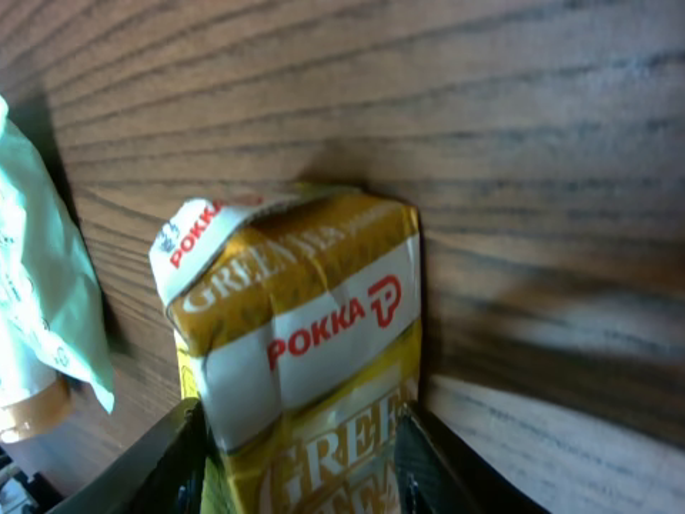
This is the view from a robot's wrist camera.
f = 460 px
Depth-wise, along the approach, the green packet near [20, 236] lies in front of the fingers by 92 mm.
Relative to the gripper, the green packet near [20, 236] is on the left.
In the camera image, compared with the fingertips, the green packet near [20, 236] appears higher.
